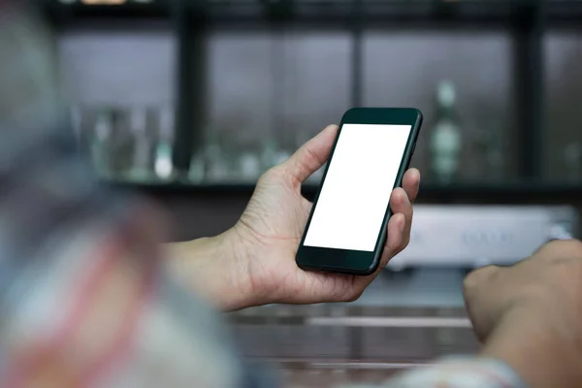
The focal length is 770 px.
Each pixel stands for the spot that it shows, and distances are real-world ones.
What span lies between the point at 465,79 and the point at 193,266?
208 cm

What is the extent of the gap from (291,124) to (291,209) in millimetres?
1830

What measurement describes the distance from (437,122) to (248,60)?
69 centimetres

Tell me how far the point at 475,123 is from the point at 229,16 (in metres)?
0.92

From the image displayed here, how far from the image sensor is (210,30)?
8.73 ft

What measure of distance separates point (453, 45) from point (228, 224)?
3.30ft

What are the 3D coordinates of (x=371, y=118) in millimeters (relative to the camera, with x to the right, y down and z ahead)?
(90, -84, 853)

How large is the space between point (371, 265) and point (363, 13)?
1863 mm

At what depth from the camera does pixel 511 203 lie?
7.95 ft

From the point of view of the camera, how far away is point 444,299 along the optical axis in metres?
2.39

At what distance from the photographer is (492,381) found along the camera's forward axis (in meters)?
0.26

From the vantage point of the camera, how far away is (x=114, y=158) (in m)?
2.48

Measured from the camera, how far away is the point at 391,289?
2400mm

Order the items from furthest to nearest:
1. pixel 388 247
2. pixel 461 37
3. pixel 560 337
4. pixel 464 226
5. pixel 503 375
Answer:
pixel 461 37 → pixel 464 226 → pixel 388 247 → pixel 560 337 → pixel 503 375

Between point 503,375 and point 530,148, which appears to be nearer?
point 503,375

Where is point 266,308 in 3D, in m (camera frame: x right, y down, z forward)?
(-0.03, 0.13, 0.88)

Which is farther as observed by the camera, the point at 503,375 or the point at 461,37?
the point at 461,37

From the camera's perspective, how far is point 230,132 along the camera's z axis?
266 cm

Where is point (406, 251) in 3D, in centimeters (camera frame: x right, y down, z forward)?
(34, 17, 227)

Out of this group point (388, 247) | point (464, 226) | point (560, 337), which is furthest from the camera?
point (464, 226)

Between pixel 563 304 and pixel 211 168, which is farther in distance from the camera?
pixel 211 168

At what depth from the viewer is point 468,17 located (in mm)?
2641

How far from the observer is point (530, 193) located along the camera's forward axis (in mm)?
2402
